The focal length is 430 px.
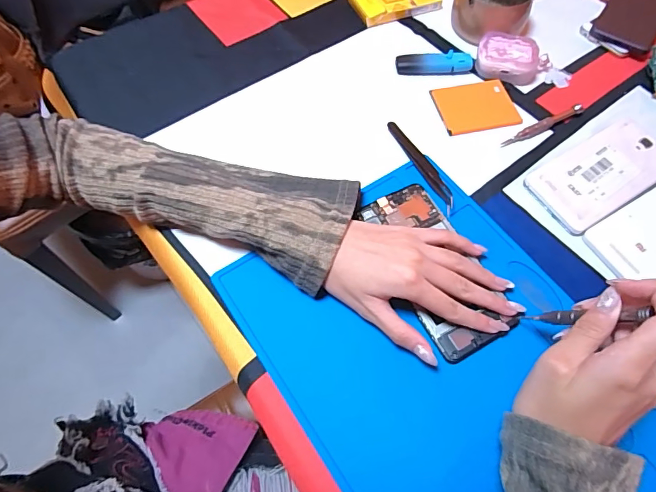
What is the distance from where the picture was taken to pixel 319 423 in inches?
12.04

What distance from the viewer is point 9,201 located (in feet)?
1.099

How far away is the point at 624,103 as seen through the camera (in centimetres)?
44.7

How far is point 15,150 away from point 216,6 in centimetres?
30.5

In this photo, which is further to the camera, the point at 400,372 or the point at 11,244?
the point at 11,244

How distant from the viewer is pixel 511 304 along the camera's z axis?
325 mm

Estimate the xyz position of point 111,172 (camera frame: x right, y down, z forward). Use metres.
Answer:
(-0.167, -0.058, 0.356)

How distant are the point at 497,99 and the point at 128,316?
105.6 cm

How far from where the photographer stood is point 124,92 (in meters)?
0.469

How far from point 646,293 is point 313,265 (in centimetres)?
21.2

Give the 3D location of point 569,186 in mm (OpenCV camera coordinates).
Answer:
(223, -55, 382)

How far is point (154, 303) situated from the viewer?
1.188 m

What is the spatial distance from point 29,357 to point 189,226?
1.017 meters

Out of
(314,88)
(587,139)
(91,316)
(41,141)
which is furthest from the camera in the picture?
(91,316)

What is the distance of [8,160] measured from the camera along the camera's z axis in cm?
32.8

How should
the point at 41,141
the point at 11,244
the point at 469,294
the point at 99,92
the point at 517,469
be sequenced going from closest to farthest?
the point at 517,469 → the point at 469,294 → the point at 41,141 → the point at 99,92 → the point at 11,244

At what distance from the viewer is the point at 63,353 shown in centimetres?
113.1

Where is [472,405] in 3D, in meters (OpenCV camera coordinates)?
(0.105, 0.116, 0.307)

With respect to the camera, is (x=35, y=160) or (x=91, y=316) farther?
(x=91, y=316)

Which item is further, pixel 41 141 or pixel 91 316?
pixel 91 316

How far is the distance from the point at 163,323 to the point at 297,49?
0.875 metres

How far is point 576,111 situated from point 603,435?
1.123ft

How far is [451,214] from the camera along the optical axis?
0.382 metres
